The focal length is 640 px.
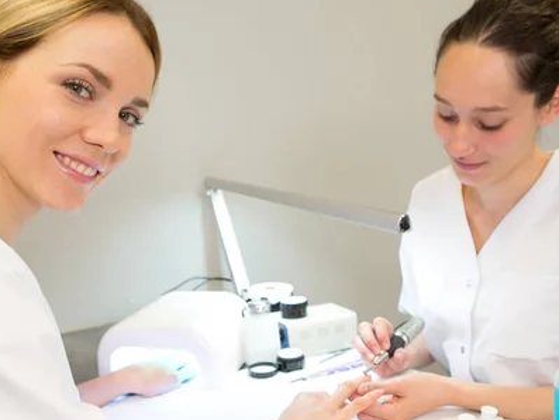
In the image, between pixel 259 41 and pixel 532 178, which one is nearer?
pixel 532 178

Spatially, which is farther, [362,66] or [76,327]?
[362,66]

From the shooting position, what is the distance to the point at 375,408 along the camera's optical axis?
1004 millimetres

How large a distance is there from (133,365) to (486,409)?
660mm

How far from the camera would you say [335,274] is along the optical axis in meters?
2.21

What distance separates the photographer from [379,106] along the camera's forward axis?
7.44ft

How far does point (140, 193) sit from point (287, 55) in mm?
647

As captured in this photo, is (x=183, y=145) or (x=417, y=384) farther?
(x=183, y=145)

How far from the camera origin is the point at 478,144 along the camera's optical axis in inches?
44.9

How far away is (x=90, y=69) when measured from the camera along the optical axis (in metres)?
0.79

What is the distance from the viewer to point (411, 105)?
2.34 m

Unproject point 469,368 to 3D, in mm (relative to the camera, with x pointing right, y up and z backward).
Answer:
(365, -304, -1229)

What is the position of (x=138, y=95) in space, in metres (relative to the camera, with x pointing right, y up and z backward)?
(-0.19, 0.15, -0.86)

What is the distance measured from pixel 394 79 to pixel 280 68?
19.4 inches

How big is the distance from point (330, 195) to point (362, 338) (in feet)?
3.35

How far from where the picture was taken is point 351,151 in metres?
2.21

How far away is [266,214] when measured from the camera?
2.04m

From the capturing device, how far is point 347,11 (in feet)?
7.06

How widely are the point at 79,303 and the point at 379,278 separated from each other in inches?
43.0

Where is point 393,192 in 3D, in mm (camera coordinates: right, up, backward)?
(414, 64, -2337)

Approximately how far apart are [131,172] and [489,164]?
3.27 ft

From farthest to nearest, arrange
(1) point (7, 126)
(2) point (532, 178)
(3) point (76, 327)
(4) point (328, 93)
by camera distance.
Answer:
1. (4) point (328, 93)
2. (3) point (76, 327)
3. (2) point (532, 178)
4. (1) point (7, 126)

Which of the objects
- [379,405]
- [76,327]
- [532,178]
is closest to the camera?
[379,405]
